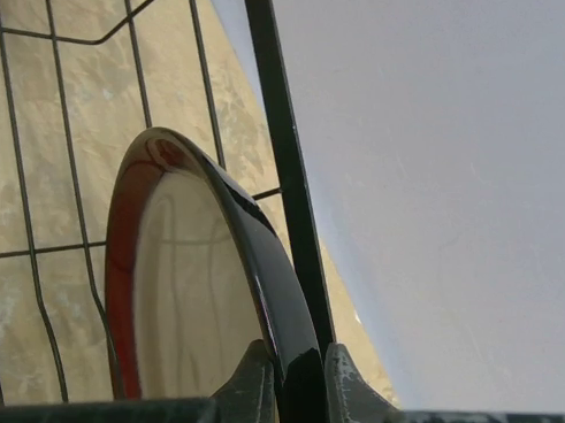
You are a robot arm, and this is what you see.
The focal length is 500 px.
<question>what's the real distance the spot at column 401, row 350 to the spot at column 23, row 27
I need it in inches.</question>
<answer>15.0 inches.</answer>
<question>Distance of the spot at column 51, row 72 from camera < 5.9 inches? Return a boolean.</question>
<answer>False</answer>
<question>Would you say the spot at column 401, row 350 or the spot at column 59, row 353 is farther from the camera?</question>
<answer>The spot at column 401, row 350.</answer>
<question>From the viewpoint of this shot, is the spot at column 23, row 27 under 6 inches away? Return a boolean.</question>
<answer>False</answer>
